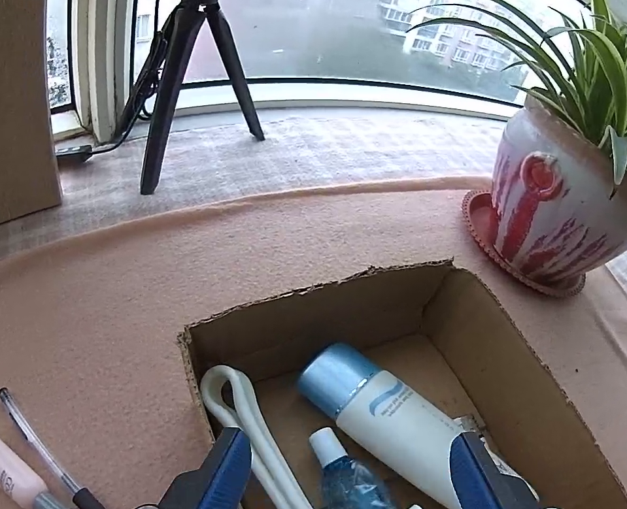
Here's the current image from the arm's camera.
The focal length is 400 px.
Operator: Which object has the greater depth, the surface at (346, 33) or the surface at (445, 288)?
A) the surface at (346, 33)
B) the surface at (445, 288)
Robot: A
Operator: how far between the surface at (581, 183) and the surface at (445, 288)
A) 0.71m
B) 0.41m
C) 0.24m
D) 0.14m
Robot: D
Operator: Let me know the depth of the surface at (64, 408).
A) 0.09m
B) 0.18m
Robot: B
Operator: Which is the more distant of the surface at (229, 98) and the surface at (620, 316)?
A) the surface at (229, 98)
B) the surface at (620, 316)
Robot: A
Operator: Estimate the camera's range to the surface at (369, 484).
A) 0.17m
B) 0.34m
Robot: A
